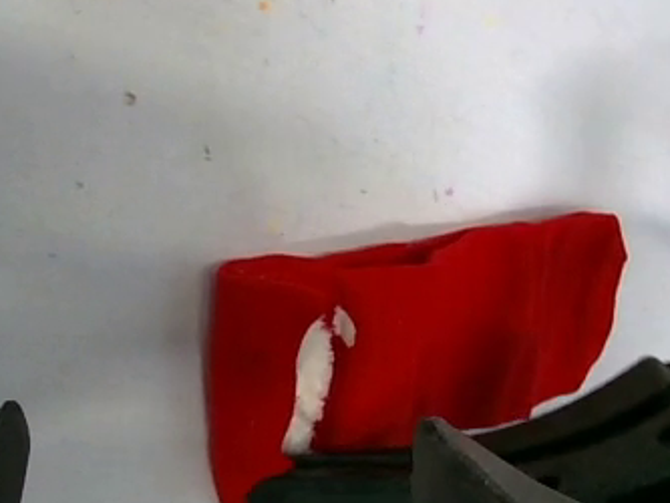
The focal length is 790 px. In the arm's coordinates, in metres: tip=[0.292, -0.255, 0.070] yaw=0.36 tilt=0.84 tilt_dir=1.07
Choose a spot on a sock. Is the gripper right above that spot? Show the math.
Sock: pixel (467, 326)
Where the gripper would land: (68, 339)
Offset right in the picture ~ 0.141 m
Offset up in the picture ~ -0.025 m
Picture right, in the arm's axes = (cos(yaw), sin(yaw)) = (cos(0.36), sin(0.36)) = (0.936, 0.352)
Picture up, in the arm's axes = (-sin(yaw), cos(yaw)) = (-0.352, 0.936)
Move = offset right * picture right + offset up * picture up = 0.141 * (0.936, 0.352) + (-0.025) * (-0.352, 0.936) = (0.141, 0.026) m
Target = tip + move = (0.292, -0.255) + (0.141, 0.026) = (0.433, -0.229) m
Distance to move = sqrt(0.141**2 + 0.026**2) = 0.143 m
Lined up (within 0.02 m)? 0.143 >= 0.02, so no
